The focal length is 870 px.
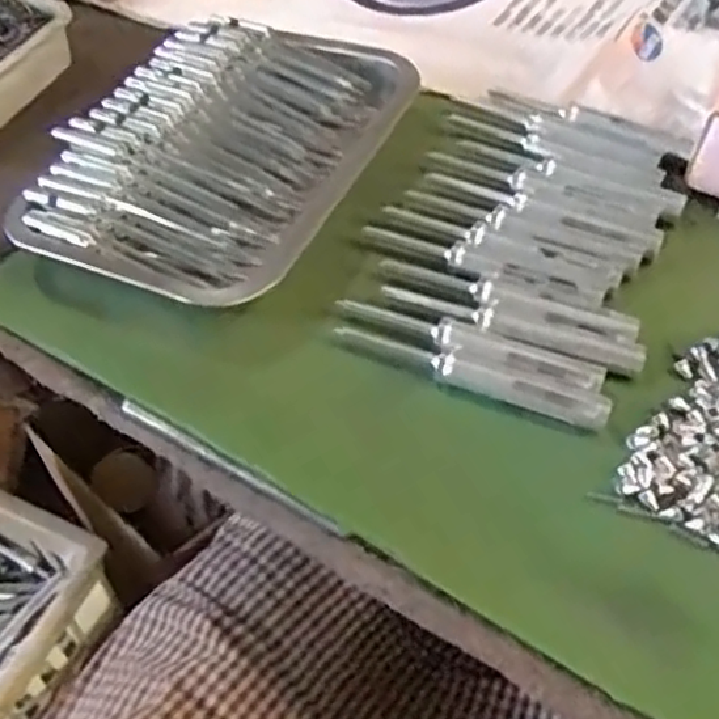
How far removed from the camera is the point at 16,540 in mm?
796

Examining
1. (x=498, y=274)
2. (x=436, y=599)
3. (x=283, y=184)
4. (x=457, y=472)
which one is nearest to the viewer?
(x=436, y=599)

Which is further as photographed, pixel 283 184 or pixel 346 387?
pixel 283 184

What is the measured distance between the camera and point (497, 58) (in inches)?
25.48

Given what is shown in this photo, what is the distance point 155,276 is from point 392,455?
164 mm

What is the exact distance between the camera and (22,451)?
3.055 feet

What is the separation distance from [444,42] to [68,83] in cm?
29.4

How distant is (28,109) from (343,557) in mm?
447

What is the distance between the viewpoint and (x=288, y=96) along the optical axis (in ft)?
1.928

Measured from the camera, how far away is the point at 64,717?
1.750ft

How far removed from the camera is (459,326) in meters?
0.467

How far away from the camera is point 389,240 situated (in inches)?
20.59

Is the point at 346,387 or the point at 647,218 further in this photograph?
the point at 647,218

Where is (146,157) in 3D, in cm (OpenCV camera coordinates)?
(-13.0, -12.3, 52.3)

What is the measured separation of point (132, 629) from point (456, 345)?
0.945 ft

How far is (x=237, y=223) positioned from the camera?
526 millimetres

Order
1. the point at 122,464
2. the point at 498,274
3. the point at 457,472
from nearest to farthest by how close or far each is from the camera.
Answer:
the point at 457,472
the point at 498,274
the point at 122,464

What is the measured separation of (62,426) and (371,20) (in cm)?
53.0

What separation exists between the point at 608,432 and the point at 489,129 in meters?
0.235

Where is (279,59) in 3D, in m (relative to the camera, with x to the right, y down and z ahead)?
(-0.055, -0.205, 0.592)

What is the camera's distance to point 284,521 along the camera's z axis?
42.4cm

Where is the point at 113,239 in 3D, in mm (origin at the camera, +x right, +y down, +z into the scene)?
(-145, -71, 504)

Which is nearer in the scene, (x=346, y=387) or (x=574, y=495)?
(x=574, y=495)
